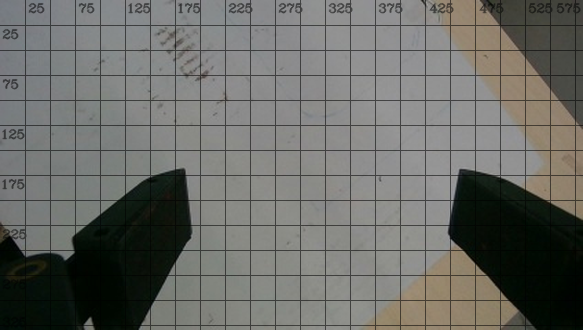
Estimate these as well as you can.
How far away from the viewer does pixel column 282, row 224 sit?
About 31.2 cm
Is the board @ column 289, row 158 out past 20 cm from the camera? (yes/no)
Yes
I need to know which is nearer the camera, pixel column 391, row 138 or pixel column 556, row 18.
Pixel column 391, row 138
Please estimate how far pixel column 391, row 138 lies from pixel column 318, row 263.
About 15.9 cm
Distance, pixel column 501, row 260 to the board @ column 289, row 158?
About 25.1 cm
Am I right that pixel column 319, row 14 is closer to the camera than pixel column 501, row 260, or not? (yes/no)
No
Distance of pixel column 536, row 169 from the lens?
About 35.1 cm
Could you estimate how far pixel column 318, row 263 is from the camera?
About 31.1 cm
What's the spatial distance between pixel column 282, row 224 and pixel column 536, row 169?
About 30.8 cm
